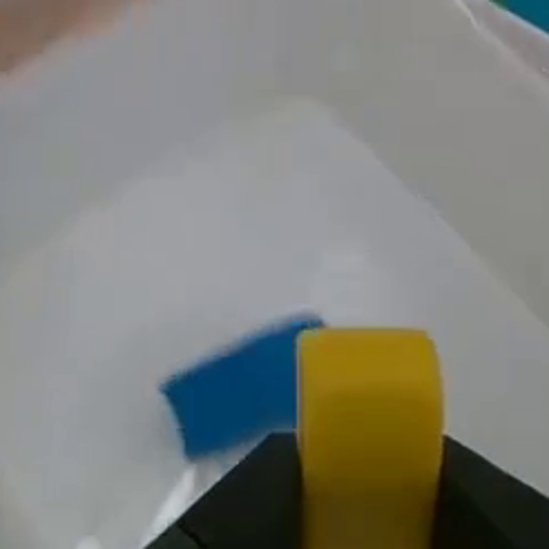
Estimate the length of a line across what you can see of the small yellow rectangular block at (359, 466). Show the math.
Physical size ≈ 1.7 cm
Edge pixels: (302, 466), (438, 466)
Size in pixels = 438 − 302 = 136 px
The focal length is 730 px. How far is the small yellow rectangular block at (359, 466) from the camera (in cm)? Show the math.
Distance = focal length × physical size / size in pixels = 730 × 1.7 / 136 = 9.1 cm
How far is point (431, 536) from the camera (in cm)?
9.7
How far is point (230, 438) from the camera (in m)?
0.154
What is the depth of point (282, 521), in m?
0.078
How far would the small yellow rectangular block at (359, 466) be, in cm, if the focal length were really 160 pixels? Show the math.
Distance = focal length × physical size / size in pixels = 160 × 1.7 / 136 = 2.0 cm
